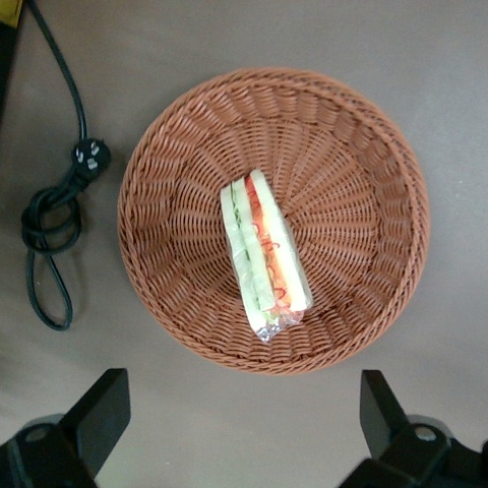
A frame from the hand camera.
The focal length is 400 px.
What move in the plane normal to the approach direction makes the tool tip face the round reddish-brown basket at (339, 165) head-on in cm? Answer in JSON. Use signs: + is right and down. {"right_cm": 7.4, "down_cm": -9.6}
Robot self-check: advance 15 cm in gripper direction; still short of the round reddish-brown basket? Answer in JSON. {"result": true}
